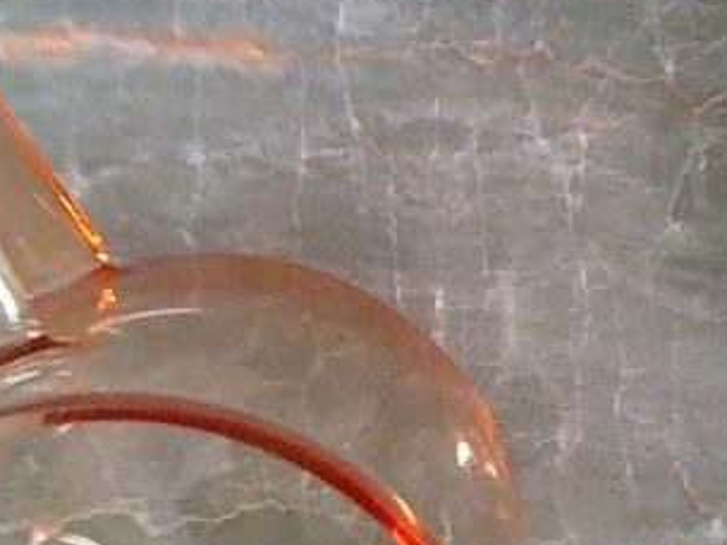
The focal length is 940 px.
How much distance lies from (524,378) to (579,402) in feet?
0.039

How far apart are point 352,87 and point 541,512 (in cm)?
8.8

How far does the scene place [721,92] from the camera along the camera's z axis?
17.7cm

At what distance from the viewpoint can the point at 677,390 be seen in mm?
176

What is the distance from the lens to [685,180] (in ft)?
0.579

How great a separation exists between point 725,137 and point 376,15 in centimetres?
7.2

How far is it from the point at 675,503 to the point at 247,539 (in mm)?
81

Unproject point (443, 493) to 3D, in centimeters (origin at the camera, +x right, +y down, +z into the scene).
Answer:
(1.5, 4.1, 17.3)

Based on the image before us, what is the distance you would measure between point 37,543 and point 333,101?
0.094m

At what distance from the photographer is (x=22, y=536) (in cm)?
17.2

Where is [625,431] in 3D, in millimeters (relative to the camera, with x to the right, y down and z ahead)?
(51, 31, 176)

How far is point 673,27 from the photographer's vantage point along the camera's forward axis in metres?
0.177

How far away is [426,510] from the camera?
0.172m

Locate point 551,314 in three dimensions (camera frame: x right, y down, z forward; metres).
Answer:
(0.036, 0.008, 0.176)

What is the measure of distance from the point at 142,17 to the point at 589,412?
110 millimetres

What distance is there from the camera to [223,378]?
0.168 metres

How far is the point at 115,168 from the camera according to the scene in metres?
0.173

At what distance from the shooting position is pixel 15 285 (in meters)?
0.103
